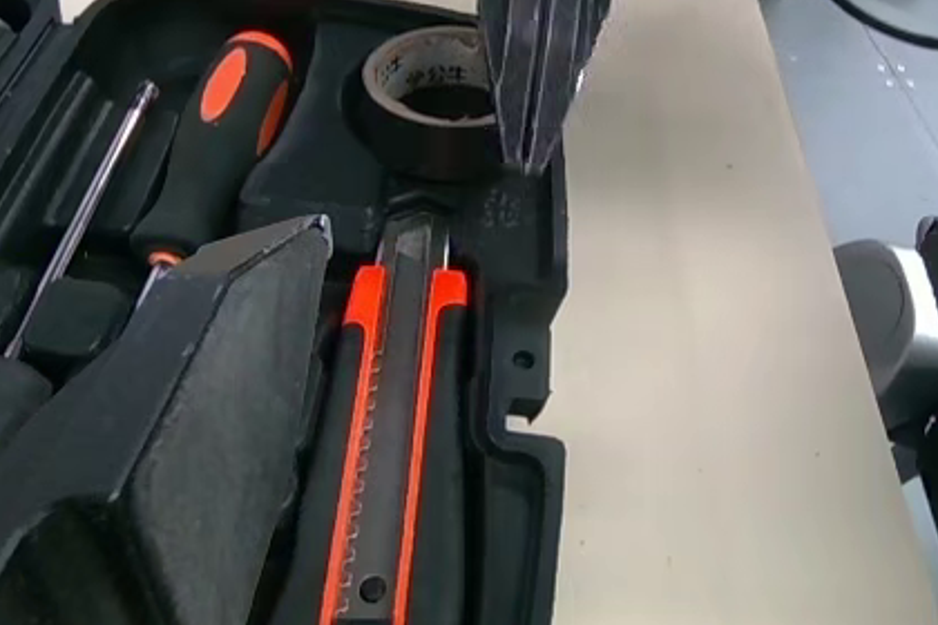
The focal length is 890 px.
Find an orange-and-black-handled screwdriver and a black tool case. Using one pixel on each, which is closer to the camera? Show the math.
Orange-and-black-handled screwdriver: at (231, 119), depth ~ 23.5 cm
Black tool case: at (88, 561), depth ~ 5.8 cm
Depths: 5.8 < 23.5
Answer: black tool case
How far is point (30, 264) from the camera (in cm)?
20.5
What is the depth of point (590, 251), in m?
0.26
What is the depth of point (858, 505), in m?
0.22
